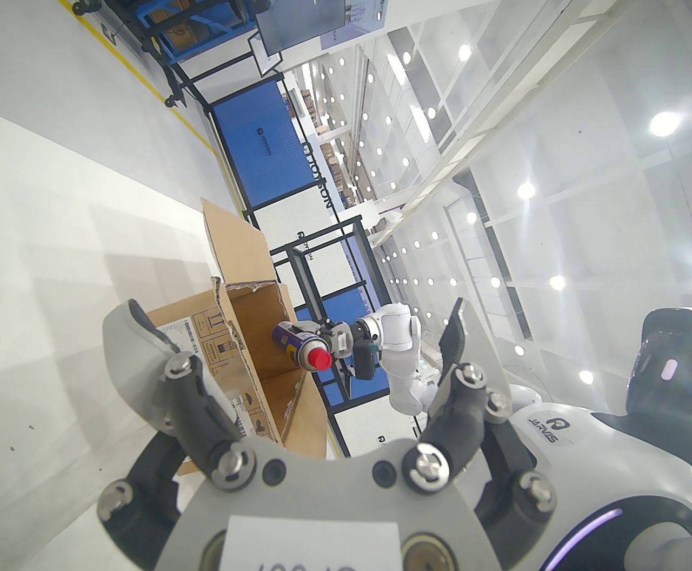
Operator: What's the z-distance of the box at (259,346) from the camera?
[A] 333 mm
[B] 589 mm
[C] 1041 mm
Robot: [B] 589 mm
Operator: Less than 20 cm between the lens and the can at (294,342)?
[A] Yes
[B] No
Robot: [B] No
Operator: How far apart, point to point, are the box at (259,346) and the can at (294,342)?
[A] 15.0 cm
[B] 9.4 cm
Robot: [A] 15.0 cm
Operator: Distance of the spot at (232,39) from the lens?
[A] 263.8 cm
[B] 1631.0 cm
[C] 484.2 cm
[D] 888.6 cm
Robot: [A] 263.8 cm
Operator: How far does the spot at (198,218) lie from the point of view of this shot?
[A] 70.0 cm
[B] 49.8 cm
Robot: [A] 70.0 cm
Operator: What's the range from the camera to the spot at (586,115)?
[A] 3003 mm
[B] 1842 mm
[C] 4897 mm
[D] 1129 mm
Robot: [A] 3003 mm
